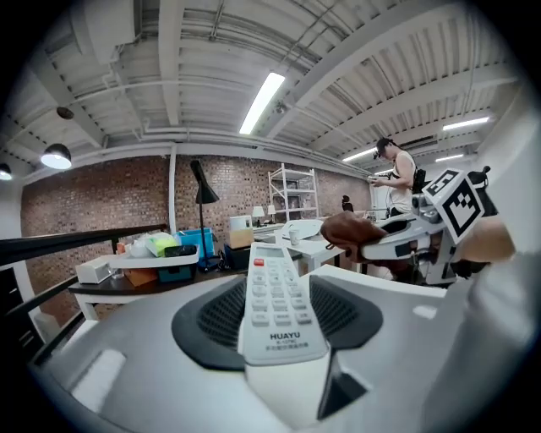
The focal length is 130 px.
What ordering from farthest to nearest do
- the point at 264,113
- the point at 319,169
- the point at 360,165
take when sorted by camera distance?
the point at 360,165
the point at 319,169
the point at 264,113

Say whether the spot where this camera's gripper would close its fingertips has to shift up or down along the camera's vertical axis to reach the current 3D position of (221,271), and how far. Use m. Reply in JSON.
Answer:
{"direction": "down", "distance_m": 0.199}

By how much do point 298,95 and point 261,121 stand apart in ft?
3.534

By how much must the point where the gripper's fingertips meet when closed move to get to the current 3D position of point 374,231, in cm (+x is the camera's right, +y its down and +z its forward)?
(14.2, -2.7, 5.1)

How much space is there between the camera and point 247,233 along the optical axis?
0.600 meters

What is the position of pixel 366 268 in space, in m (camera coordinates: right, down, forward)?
(1.302, 0.772, 1.497)

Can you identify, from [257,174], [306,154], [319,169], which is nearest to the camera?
[257,174]

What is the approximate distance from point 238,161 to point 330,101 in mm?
2294

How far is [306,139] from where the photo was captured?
3291 millimetres

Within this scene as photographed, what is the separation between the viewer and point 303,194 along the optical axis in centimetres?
352.5

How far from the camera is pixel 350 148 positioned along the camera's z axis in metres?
3.792

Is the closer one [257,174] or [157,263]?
[157,263]

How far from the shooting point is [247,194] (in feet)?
9.404

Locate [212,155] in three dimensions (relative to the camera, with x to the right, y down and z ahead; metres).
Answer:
(-1.336, -1.281, 2.505)

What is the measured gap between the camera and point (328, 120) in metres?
2.453

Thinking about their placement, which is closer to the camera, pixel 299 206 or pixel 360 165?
pixel 299 206

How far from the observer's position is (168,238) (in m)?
0.504

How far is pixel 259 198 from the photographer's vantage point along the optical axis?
118.34 inches

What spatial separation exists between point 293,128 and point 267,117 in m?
0.763

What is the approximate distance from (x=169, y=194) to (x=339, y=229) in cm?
272.9

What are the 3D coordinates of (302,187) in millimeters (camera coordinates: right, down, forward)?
(832, -778, 3673)

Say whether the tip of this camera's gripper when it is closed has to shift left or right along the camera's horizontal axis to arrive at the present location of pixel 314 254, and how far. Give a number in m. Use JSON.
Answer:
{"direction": "right", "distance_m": 0.204}

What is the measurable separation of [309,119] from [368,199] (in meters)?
5.995

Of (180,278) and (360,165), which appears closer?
(180,278)

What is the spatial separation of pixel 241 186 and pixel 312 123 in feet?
7.328

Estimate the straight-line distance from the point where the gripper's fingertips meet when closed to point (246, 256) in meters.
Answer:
0.477

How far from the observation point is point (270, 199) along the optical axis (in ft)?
10.003
